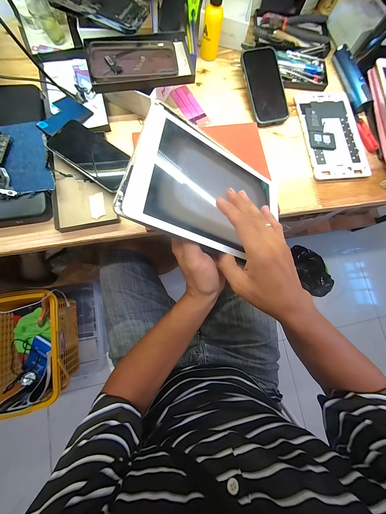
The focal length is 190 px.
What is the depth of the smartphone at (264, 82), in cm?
38.1
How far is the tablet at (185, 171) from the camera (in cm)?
25.2
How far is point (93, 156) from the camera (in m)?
0.302
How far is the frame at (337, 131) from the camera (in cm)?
39.6
